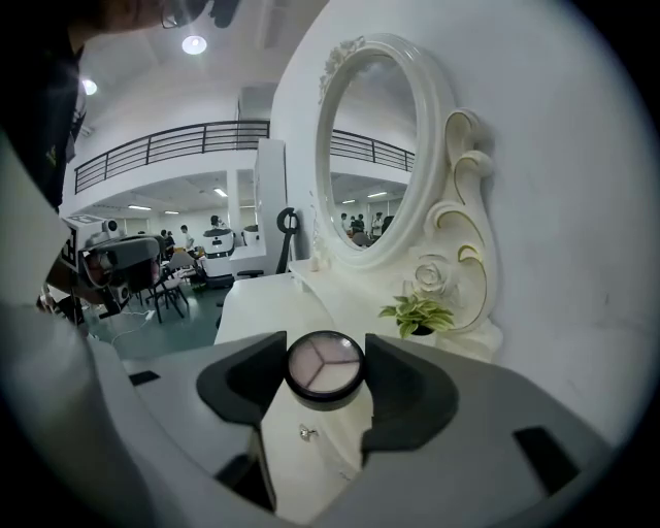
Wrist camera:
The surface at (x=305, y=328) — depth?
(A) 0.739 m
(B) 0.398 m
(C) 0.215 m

(B) 0.398 m

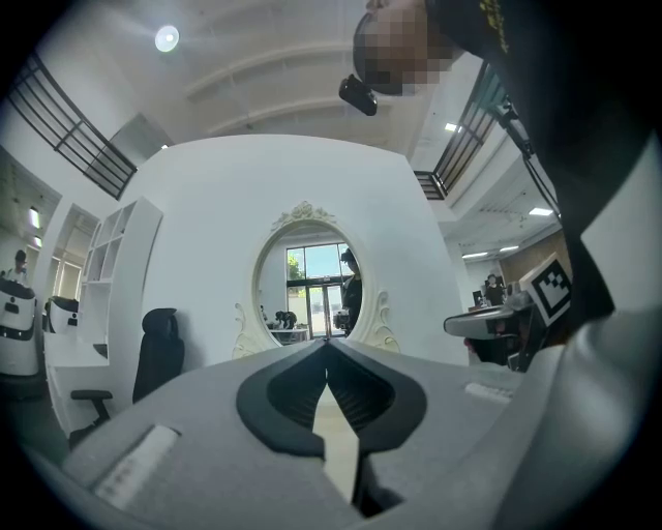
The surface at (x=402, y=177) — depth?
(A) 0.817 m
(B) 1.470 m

(A) 0.817 m

